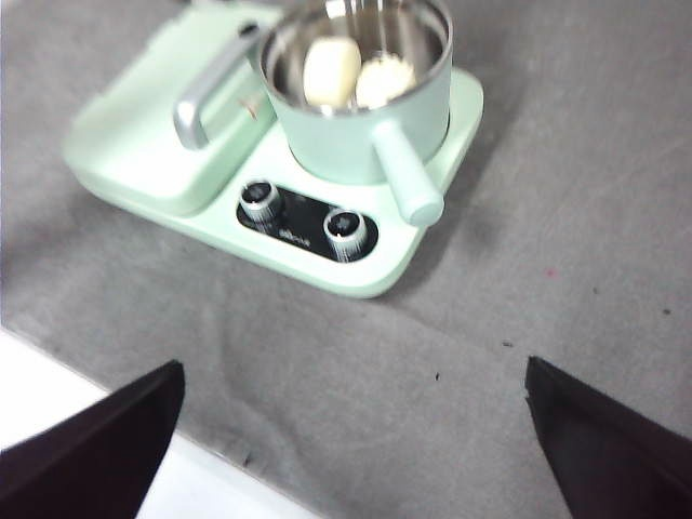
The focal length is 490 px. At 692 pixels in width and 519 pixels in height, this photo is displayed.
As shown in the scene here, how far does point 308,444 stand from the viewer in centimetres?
37.2

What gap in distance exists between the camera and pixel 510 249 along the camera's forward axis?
0.44 metres

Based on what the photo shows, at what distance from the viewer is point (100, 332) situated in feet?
1.48

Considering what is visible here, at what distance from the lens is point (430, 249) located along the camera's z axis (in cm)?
44.7

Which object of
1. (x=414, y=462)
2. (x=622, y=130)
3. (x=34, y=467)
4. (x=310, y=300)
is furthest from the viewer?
(x=622, y=130)

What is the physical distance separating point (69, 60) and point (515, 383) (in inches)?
28.85

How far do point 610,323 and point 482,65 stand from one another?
337mm

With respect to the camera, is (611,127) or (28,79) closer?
(611,127)

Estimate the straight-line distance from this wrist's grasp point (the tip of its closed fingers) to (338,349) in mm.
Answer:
290

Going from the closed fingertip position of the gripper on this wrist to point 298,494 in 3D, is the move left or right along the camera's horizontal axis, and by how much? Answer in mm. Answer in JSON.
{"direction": "left", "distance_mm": 41}

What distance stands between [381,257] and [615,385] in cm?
19.8

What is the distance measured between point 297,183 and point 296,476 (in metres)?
0.24

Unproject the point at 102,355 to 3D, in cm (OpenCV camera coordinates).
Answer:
(-22.6, 8.7, 43.9)

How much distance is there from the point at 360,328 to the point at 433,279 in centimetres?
7.8

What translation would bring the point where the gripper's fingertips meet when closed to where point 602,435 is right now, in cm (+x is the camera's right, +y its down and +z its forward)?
(4.4, 0.3, -3.4)

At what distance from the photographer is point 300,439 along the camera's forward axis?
0.38m

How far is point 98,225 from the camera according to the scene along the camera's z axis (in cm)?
52.2

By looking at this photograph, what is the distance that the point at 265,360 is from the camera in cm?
41.3

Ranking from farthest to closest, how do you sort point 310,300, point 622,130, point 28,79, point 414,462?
point 28,79 → point 622,130 → point 310,300 → point 414,462

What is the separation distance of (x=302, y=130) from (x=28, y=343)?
1.071 feet

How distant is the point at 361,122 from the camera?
36.2 centimetres

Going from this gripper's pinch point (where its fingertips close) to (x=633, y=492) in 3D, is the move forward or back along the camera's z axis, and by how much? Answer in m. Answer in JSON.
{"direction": "back", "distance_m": 0.041}

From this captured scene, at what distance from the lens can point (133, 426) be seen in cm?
9.9

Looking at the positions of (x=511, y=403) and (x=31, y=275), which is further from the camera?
(x=31, y=275)

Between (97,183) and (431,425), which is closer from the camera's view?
(431,425)

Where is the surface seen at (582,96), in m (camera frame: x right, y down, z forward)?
(0.242, -0.172, 0.521)

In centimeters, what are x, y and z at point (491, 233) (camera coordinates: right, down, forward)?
(12.5, -2.3, 44.7)
